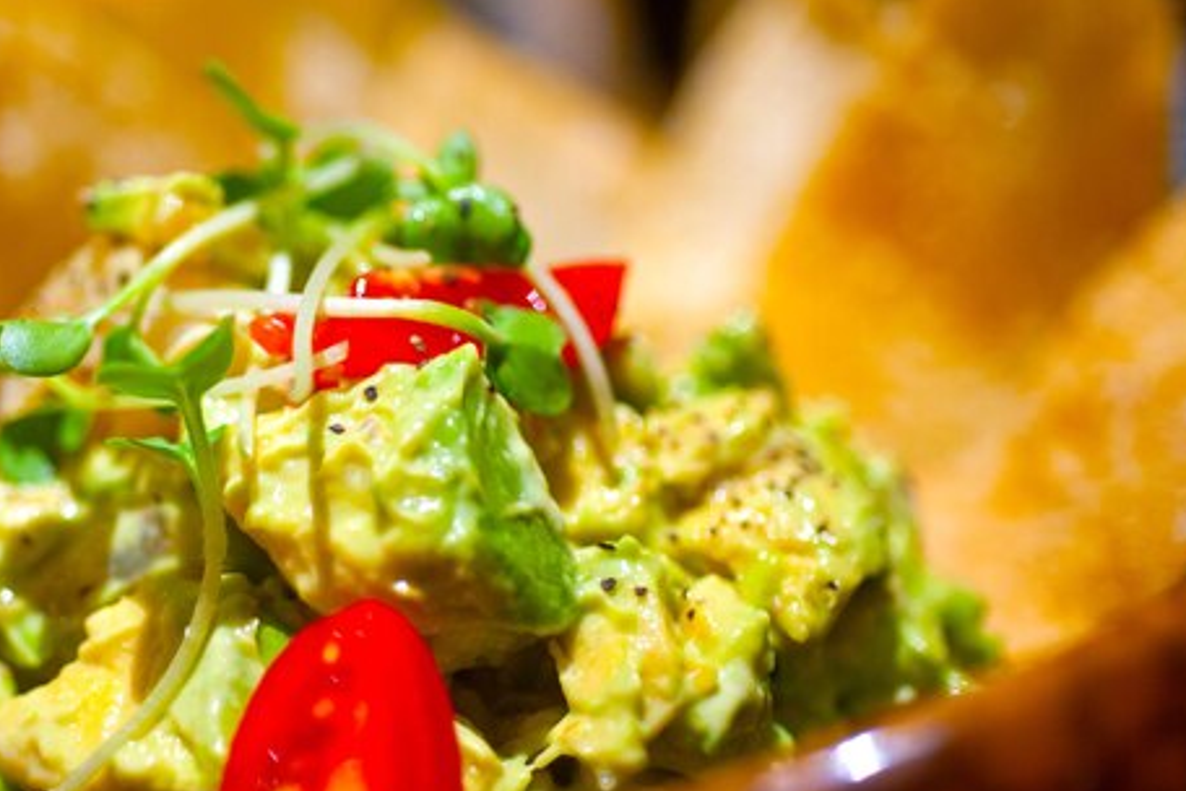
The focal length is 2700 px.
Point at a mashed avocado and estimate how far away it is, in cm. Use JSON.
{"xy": [352, 500], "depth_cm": 19.9}
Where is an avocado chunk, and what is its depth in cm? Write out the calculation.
Pixel: (412, 508)
Edges: (256, 428), (573, 589)
Span in pixels = sqrt((573 - 256)**2 + (589 - 428)**2) = 356 px
Physical span ~ 2.6 cm
Distance from the camera = focal length * physical span / span in pixels = 2700 * 2.6 / 356 = 19.7 cm
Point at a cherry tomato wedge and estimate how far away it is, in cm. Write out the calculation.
Pixel: (443, 290)
Edges: (258, 344), (622, 279)
Span in pixels = sqrt((622 - 258)**2 + (344 - 279)**2) = 370 px
Physical span ~ 3.0 cm
Distance from the camera = focal length * physical span / span in pixels = 2700 * 3.0 / 370 = 21.9 cm
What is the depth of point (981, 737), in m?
0.17
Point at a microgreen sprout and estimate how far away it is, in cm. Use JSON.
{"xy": [209, 500], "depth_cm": 20.3}
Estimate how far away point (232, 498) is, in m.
0.20
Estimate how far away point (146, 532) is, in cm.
21.7
